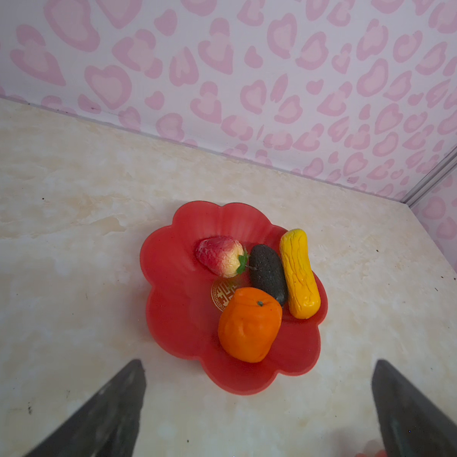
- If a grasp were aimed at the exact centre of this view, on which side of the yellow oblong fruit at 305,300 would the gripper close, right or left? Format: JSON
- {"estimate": "left"}
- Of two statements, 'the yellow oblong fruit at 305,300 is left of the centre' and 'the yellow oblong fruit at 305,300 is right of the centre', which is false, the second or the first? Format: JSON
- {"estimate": "the first"}
